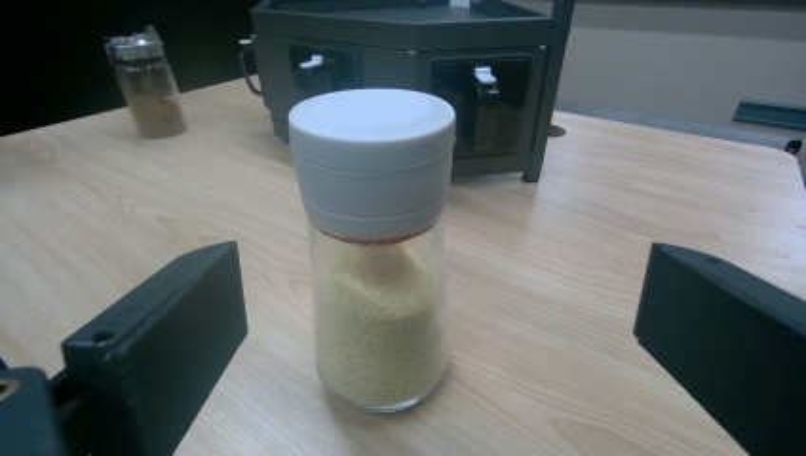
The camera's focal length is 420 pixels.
- If this photo were rotated 90 degrees counterclockwise, would the white-lidded jar at pixel 371,133 be below or above the metal-lidded jar at pixel 135,52?
- Above.
- If the arm must stay on the far side of the white-lidded jar at pixel 371,133 from the metal-lidded jar at pixel 135,52, which side of the white-lidded jar at pixel 371,133 should it be on, right or left?
- Right.
